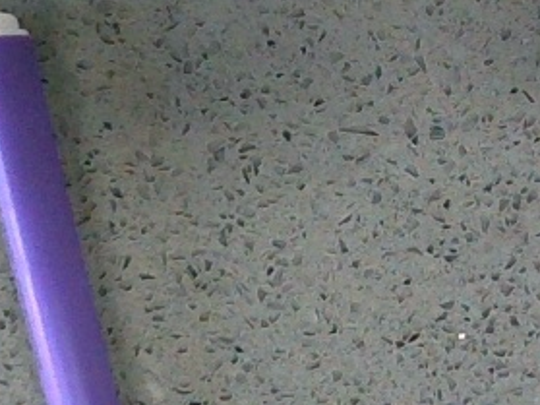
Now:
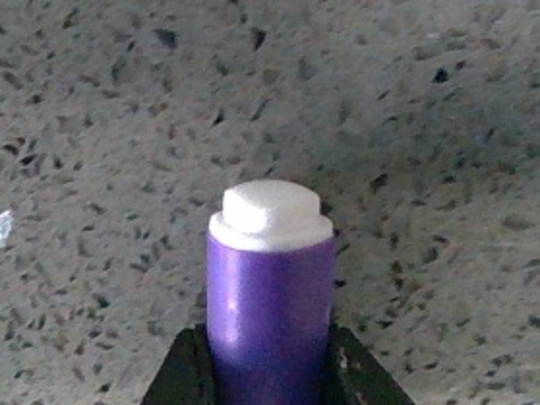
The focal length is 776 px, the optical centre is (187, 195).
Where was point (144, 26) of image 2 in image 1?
out of view
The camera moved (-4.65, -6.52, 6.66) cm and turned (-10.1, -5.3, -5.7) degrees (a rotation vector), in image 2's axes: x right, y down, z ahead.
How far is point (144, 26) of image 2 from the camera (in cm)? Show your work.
In image 1: out of view, so can't triangulate
Depth: about 9.7 cm
